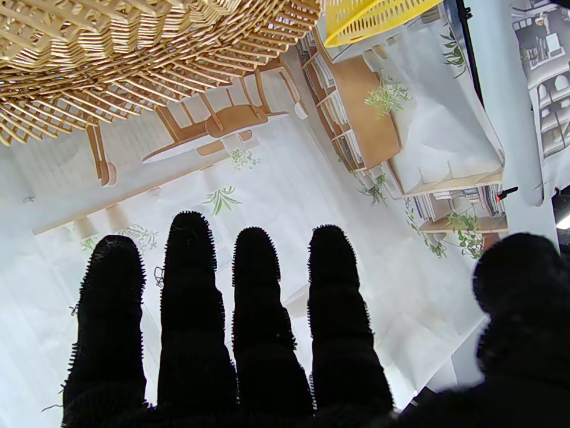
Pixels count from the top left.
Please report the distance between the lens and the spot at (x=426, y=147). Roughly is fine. Its depth is about 1.18 m.
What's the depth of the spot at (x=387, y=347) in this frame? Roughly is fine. The depth is 0.95 m.
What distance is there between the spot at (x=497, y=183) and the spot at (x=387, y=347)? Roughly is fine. About 0.77 m, straight-line.
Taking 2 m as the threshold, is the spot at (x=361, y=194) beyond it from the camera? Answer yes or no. no
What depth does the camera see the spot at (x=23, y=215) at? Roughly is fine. It's about 0.55 m away.
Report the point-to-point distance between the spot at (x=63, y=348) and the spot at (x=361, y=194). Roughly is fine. Approximately 0.83 m.
